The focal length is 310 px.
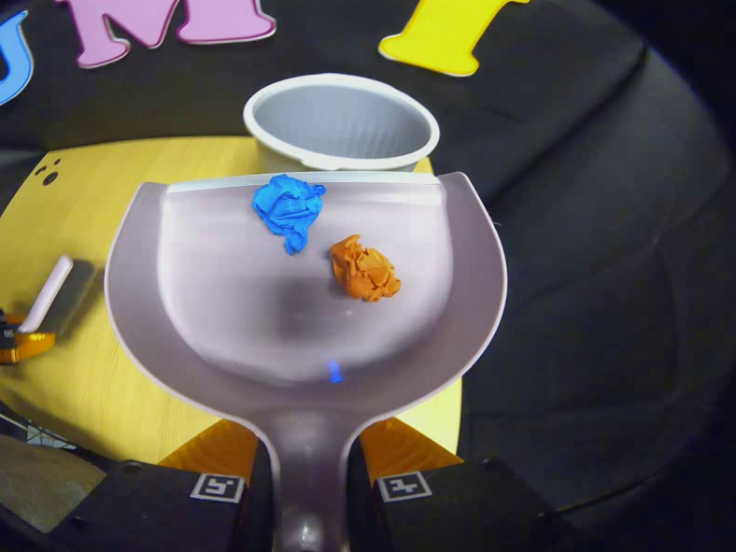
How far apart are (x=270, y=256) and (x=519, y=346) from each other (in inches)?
28.98

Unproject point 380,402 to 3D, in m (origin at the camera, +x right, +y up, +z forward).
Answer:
(0.008, -0.066, 0.127)

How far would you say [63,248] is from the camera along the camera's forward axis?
1.151ft

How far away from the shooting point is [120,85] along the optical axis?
0.300m

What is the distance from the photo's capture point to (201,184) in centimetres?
16.4

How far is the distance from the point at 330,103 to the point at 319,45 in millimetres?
114

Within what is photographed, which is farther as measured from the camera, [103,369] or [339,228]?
[103,369]

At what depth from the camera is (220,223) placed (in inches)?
6.67

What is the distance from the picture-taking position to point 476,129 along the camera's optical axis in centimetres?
49.6

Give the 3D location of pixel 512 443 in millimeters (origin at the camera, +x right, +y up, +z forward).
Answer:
(435, -516, 641)

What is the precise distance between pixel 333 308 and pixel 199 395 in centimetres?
9.1

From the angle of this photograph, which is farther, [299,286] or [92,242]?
[92,242]

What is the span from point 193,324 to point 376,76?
1.541 feet

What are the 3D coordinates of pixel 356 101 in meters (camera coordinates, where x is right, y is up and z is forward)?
(-0.003, 0.288, 0.369)

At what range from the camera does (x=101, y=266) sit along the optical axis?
369mm

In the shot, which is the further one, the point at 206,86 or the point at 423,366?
the point at 206,86

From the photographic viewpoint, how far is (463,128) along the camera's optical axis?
1.628 feet

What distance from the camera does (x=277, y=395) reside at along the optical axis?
0.444ft

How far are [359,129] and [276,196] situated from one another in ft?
1.060

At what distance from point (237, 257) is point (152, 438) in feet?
1.250

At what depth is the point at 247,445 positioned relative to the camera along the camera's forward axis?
3.56 inches
